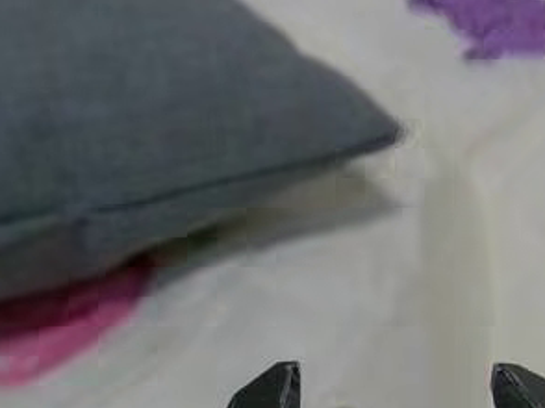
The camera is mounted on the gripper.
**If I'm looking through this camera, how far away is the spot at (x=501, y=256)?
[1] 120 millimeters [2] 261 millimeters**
2

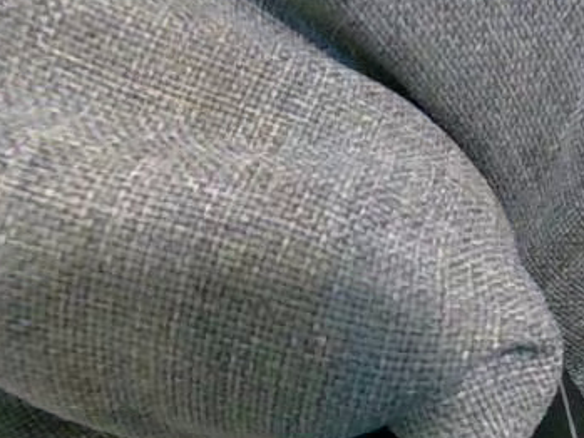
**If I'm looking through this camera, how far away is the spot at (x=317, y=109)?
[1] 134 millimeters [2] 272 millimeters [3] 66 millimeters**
3

